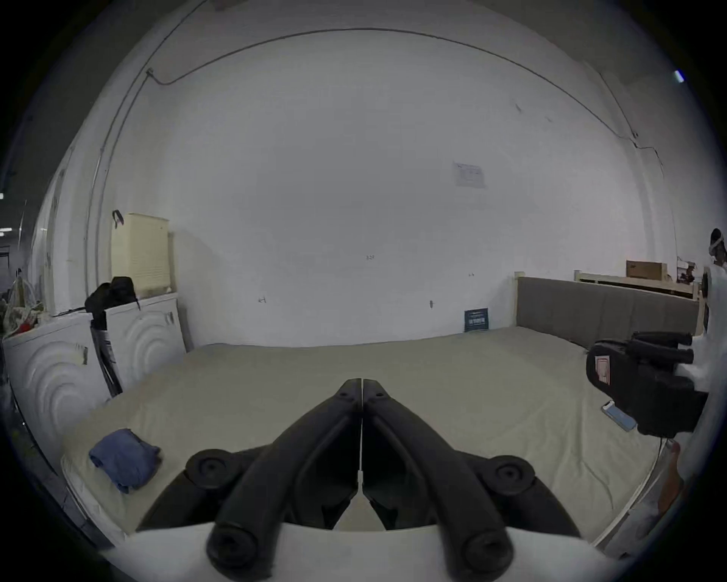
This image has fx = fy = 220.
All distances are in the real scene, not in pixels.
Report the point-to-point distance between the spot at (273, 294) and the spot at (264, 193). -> ~23.4 in
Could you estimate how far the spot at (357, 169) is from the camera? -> ~43.4 in
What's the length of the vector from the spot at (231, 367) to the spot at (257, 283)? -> ~19.9 in
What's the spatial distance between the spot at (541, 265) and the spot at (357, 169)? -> ~56.2 in
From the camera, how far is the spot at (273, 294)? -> ~45.4 in
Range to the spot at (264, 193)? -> ~42.7 in
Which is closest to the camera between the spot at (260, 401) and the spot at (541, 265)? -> the spot at (260, 401)
